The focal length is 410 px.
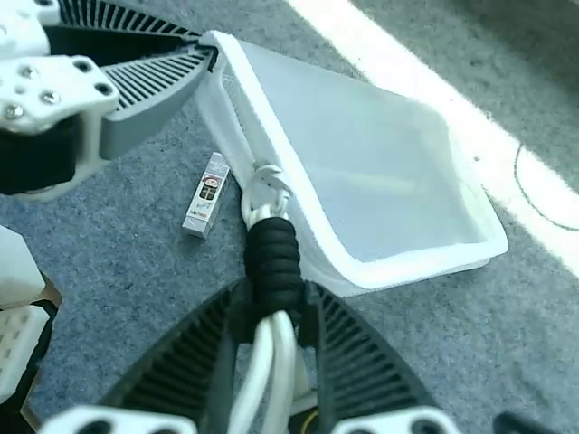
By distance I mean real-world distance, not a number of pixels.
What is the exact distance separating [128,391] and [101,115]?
0.307 feet

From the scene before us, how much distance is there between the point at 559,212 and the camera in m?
0.323

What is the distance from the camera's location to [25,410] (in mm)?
242

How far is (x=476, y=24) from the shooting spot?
0.378 meters

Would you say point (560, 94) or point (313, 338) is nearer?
point (313, 338)

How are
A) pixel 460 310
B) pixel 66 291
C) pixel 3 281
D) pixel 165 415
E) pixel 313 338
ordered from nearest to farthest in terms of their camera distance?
1. pixel 165 415
2. pixel 313 338
3. pixel 3 281
4. pixel 66 291
5. pixel 460 310

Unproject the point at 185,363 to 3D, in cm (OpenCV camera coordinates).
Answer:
(-2.5, 3.2, 9.1)

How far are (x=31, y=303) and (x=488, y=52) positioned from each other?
16.15 inches

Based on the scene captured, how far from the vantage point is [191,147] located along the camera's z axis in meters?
0.308

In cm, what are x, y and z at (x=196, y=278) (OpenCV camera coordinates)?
(-7.0, 4.2, 27.7)

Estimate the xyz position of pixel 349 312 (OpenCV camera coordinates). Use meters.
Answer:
(0.014, 0.026, 0.114)

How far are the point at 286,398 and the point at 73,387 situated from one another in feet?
0.642

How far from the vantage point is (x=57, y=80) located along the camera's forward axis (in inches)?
5.02

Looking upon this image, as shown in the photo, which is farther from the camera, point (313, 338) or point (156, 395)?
point (313, 338)

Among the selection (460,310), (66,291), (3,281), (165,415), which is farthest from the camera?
(460,310)

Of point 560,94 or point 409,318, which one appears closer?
point 409,318

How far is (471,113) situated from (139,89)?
0.937ft

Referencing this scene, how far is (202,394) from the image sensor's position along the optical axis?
84 millimetres

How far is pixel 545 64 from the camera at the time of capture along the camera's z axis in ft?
1.218

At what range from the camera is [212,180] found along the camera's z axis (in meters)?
0.285

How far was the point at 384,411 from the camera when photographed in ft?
0.257

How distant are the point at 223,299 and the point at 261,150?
0.247ft

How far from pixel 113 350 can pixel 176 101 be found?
0.574ft
